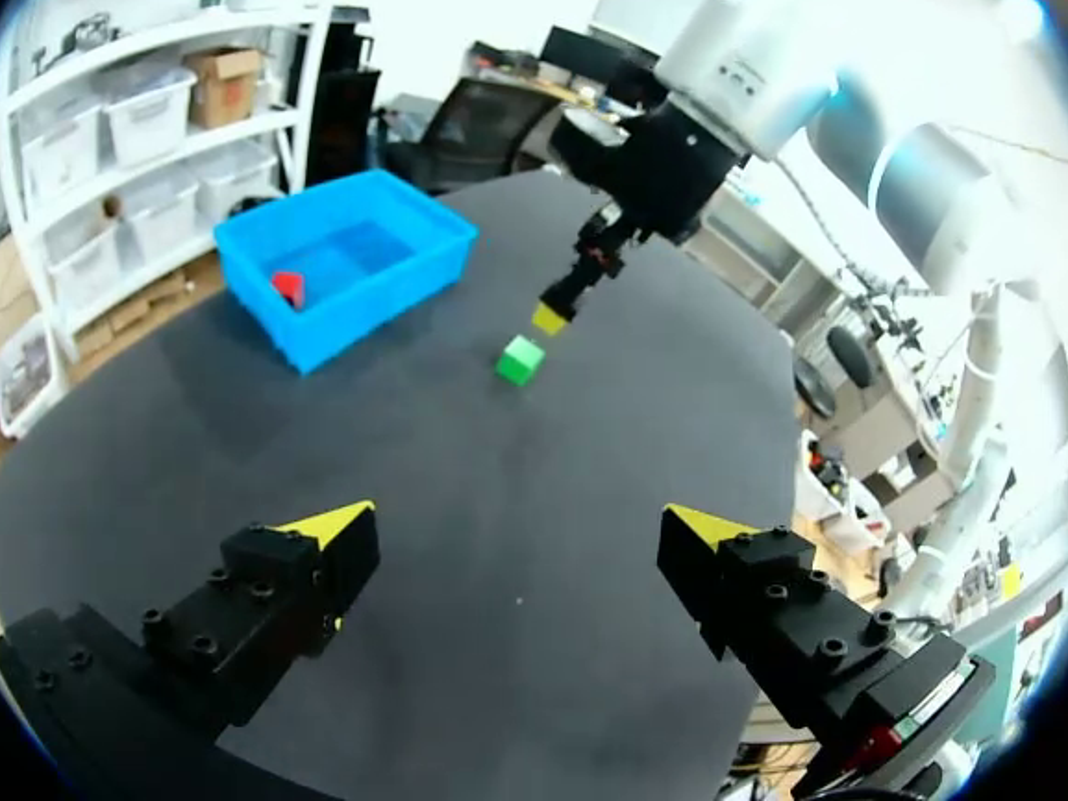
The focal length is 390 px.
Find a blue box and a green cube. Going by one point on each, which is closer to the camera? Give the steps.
Blue box: at (376, 246), depth ≈ 42.8 cm
Green cube: at (521, 361), depth ≈ 35.6 cm
Comparison: 35.6 < 42.8
Answer: green cube
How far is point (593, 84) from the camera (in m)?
2.42
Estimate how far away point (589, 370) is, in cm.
42.5
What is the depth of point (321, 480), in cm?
24.6
